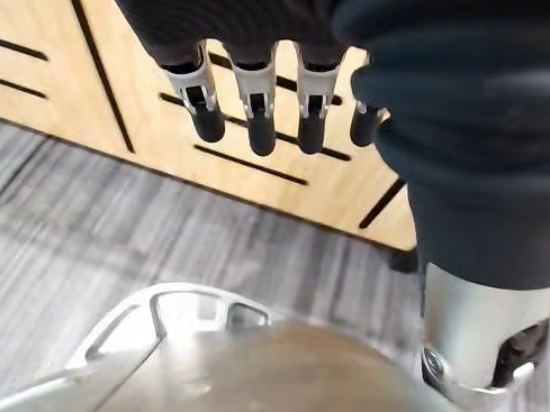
Checking the point at [486, 218] against the point at [138, 406], the farther from the camera turns out to be the point at [138, 406].
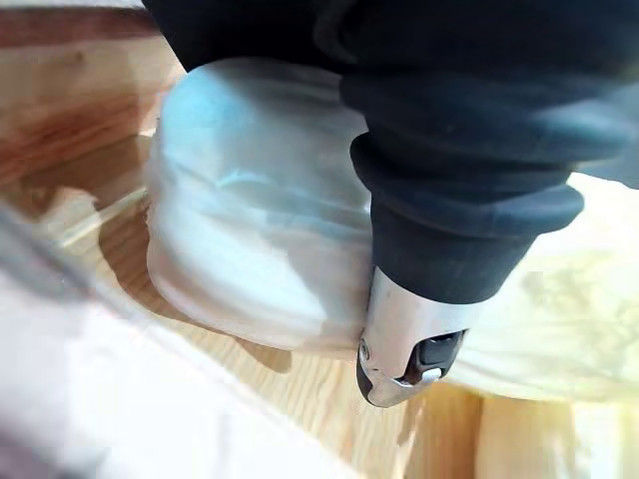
Checking the point at [117, 57] against the point at [432, 270], the farther from the camera turns out to be the point at [117, 57].
